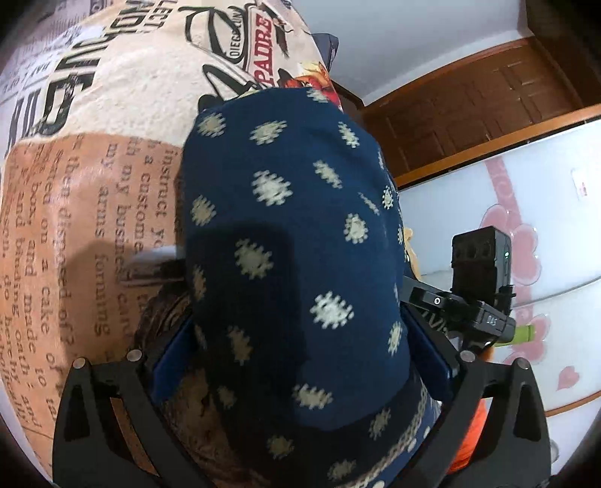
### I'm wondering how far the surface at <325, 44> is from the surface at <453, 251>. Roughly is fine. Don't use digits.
One hundred twenty-one centimetres

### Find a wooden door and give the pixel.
<470, 113>

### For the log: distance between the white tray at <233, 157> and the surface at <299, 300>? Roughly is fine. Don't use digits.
Not in frame

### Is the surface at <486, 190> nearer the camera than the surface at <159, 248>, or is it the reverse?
The surface at <159, 248>

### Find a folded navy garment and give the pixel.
<293, 225>

